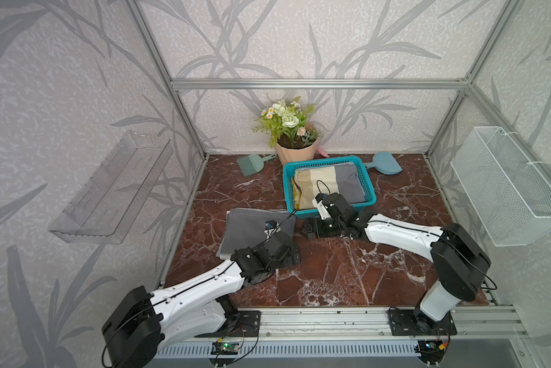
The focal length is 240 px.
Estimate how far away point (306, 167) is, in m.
1.065
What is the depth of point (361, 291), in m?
0.817
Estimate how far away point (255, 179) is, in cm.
113.1
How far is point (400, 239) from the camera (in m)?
0.541
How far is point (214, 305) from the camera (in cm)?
63.3
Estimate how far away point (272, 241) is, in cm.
62.9
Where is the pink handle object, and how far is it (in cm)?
(319, 149), 123.5 cm
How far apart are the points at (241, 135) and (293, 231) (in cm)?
56.0
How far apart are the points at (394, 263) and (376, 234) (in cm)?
37.0
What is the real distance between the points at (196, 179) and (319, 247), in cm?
70.8
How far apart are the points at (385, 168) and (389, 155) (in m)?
0.100
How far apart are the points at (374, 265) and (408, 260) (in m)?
0.134
